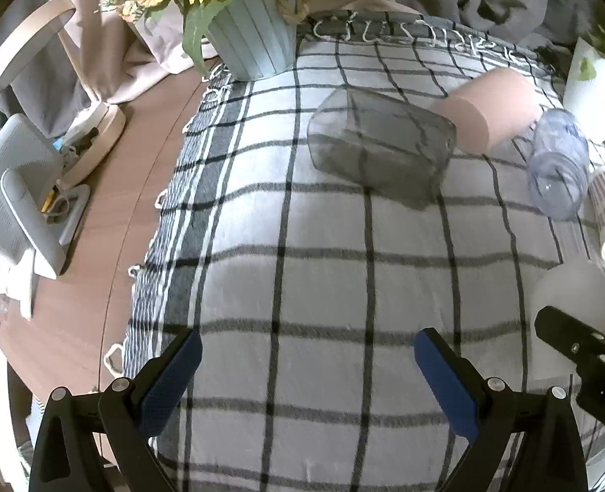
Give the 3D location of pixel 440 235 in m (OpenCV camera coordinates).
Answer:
(0.100, -0.008, 0.169)

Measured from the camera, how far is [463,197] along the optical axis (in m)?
0.179

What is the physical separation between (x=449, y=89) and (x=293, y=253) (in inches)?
11.08

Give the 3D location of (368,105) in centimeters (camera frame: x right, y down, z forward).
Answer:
(4.5, -9.9, 15.9)

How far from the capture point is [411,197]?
17.4cm

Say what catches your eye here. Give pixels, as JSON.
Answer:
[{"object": "sunflower pot", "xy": [254, 33]}, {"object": "smoky glass", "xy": [380, 148]}]

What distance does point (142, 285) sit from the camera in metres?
0.191

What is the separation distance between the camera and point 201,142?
0.249 meters

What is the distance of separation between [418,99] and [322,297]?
240mm

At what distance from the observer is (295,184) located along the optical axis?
20.4cm

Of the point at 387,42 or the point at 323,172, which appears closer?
the point at 323,172

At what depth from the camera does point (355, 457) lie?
118mm

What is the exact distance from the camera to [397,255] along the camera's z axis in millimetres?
168

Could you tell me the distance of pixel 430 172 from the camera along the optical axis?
0.137 m

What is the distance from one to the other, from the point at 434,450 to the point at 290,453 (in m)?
0.093

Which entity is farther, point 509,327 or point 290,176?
point 290,176

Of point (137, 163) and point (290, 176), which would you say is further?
point (137, 163)

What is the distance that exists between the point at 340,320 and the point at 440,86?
11.80 inches
